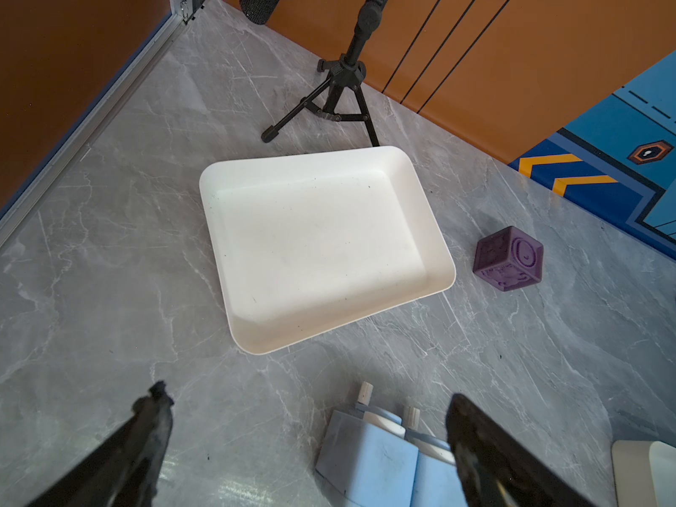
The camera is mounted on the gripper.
Ignoring left-right and up-down, how far ahead of the fingers along the gripper's axis is the dark purple block at (508, 265)? I need it in mm. Answer in a sentence.

The approach depth from the fingertips to the dark purple block at (508, 265) is about 257 mm.

In 3D, how far are the fingertips from the white tray at (330, 249)? I need it in mm. Reply in plain English.

Distance from the fingertips to the white tray at (330, 249): 260 mm.

Measure the sideways offset of the dark purple block at (508, 265) from the jaws. I need it in mm. Answer in a sentence.

The sideways correction needed to align the end effector with the dark purple block at (508, 265) is 253 mm right.

